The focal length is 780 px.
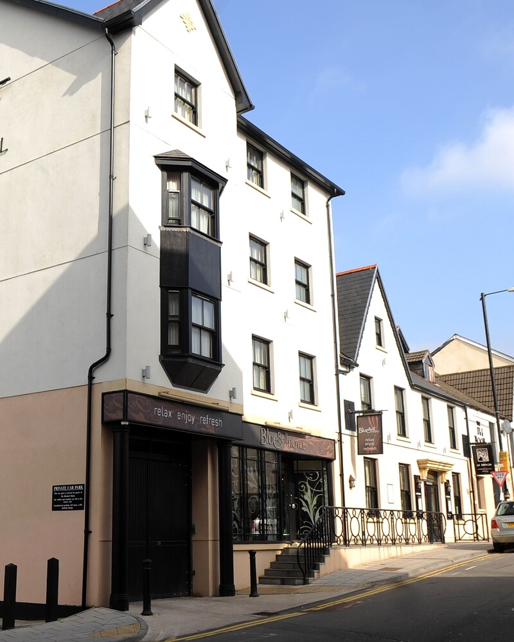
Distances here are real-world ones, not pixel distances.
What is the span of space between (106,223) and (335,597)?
895cm

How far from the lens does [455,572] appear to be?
18.6 metres

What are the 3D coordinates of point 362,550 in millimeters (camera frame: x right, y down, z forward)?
(2887, 6274, 21297)

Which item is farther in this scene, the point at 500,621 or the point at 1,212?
the point at 1,212

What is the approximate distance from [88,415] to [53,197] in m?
5.27

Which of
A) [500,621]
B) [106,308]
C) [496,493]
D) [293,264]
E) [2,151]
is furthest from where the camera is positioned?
[496,493]

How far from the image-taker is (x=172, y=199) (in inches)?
691

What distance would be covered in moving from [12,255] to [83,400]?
4.45 metres

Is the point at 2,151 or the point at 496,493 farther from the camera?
the point at 496,493

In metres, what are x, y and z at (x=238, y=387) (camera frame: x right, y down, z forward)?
(-0.45, 1.58, 18.50)

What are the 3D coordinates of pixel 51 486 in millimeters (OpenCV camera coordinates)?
(-4119, 3322, 15594)

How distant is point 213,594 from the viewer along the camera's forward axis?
17.1 metres

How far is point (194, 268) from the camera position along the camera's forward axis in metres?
17.3

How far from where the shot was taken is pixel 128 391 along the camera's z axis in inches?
591

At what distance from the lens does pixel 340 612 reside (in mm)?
13188

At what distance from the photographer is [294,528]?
21.9 metres

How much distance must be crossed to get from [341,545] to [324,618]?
8596 millimetres

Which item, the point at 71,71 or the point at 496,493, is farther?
the point at 496,493

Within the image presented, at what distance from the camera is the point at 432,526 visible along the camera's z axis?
27141mm

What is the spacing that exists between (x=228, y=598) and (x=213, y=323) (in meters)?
5.97

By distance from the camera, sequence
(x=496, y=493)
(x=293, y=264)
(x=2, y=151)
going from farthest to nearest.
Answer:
(x=496, y=493) → (x=293, y=264) → (x=2, y=151)

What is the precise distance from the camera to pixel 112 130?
655 inches

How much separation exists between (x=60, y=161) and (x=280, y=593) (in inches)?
424
